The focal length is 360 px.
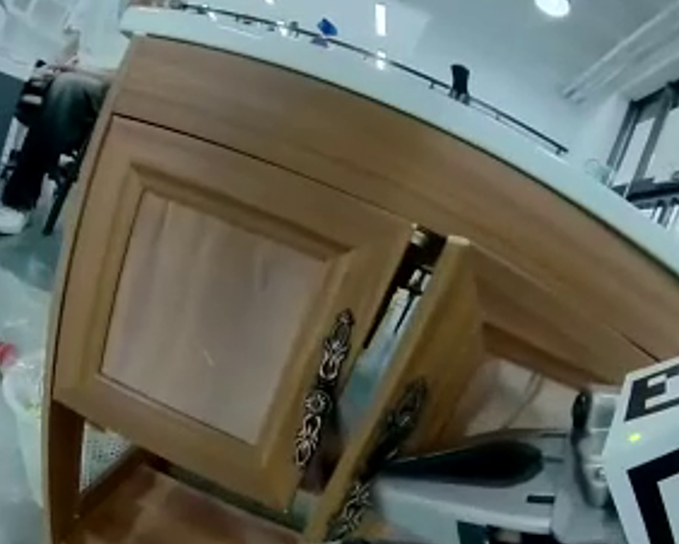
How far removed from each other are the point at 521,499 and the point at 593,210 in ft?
0.765

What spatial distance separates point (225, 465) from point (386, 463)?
0.186m

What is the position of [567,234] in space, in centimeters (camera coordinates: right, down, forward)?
(17.7, -3.6, 26.1)

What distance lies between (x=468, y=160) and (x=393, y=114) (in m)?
0.064

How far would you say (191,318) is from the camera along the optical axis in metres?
0.301

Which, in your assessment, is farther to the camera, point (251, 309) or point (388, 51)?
point (388, 51)

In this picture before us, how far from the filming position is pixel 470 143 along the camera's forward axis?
0.874 ft

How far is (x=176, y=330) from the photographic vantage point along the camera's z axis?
11.92 inches

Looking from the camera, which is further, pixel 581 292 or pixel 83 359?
pixel 83 359

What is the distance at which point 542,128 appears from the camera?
5.593m

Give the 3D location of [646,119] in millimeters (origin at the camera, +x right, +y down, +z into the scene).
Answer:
(4226, -2420, 4212)

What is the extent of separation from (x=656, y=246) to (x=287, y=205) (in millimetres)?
303

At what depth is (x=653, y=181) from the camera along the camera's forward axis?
3.557 m

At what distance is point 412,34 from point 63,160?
244.74 inches

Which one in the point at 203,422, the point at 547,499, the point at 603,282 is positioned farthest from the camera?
the point at 203,422

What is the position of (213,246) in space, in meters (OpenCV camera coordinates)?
(-0.103, -0.023, 0.296)

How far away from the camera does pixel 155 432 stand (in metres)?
0.304

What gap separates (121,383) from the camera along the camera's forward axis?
312 mm

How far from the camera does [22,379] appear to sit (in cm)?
47.7

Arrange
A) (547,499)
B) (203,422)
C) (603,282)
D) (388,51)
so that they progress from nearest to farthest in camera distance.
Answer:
(547,499) < (603,282) < (203,422) < (388,51)

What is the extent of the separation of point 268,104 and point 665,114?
19.636 ft

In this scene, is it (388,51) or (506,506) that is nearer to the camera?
(506,506)

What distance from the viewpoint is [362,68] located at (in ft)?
0.896
